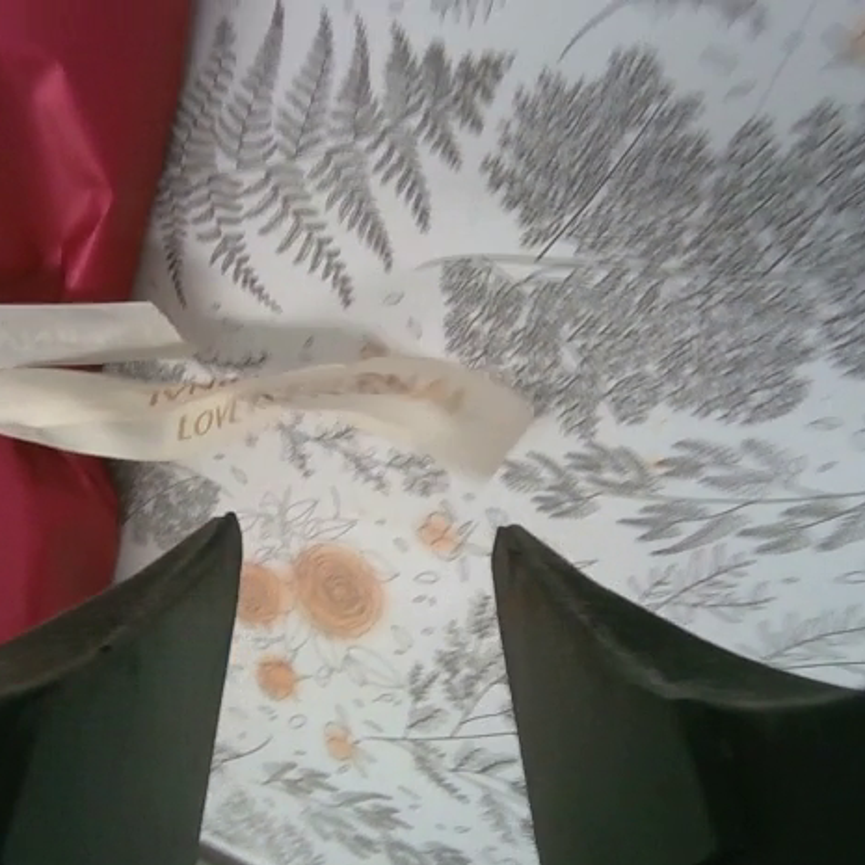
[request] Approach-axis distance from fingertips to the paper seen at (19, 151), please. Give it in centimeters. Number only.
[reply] 13.3
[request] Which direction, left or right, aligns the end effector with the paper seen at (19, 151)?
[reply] left
